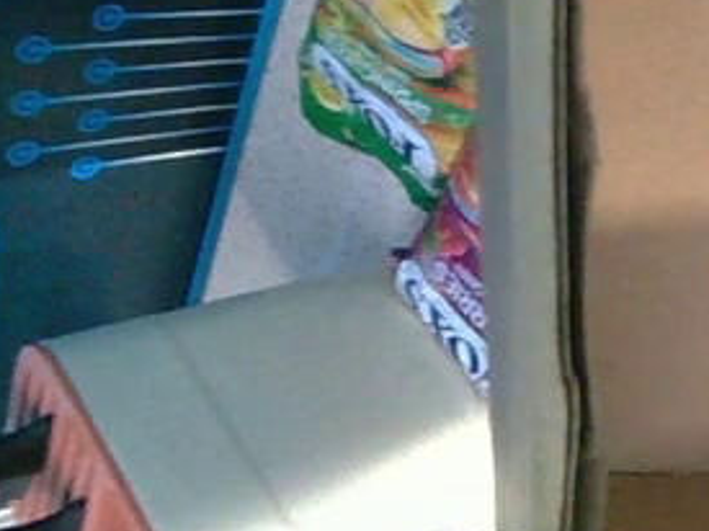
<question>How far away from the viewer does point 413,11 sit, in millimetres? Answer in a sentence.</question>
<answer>Relative to the camera, point 413,11 sits at a depth of 451 millimetres.</answer>
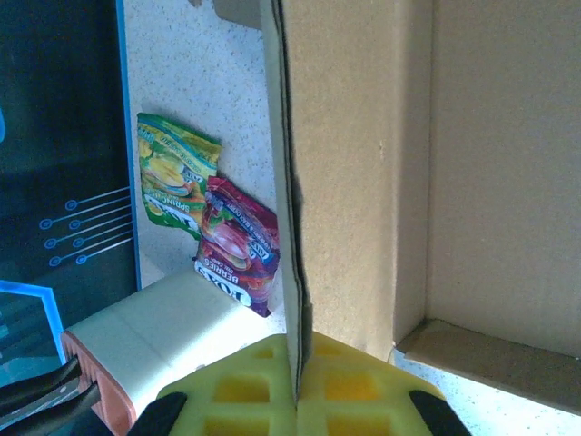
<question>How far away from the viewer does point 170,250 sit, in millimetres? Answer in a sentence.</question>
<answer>Relative to the camera, point 170,250 sits at a depth of 583 millimetres.</answer>
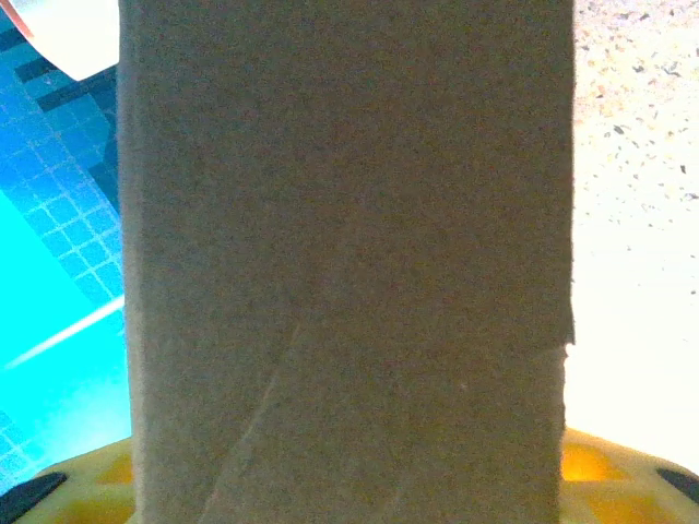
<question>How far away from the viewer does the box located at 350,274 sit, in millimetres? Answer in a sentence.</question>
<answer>Relative to the camera, the box located at 350,274 sits at a depth of 49 millimetres.</answer>
